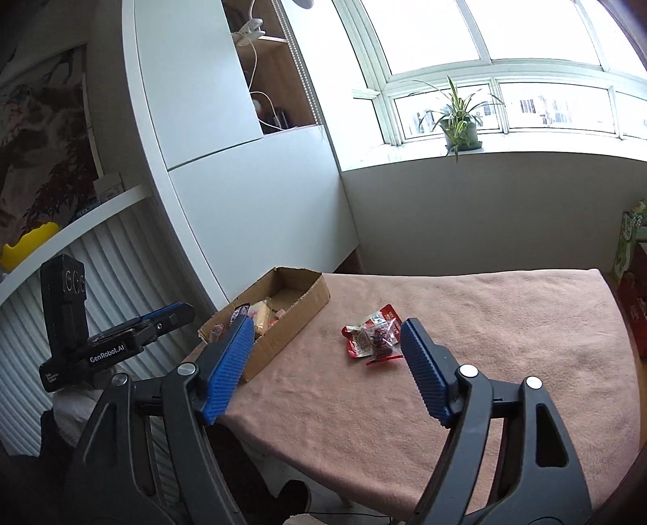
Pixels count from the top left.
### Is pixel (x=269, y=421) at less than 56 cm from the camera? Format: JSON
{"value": true}

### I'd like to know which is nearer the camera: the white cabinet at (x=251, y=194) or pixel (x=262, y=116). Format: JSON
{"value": "white cabinet at (x=251, y=194)"}

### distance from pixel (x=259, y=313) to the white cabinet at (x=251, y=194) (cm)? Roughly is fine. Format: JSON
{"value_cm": 32}

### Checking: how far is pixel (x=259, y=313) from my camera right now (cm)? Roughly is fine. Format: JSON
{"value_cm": 47}

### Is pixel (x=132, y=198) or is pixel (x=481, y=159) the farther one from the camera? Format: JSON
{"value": "pixel (x=481, y=159)"}

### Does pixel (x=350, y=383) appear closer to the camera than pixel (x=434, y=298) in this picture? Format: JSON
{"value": true}

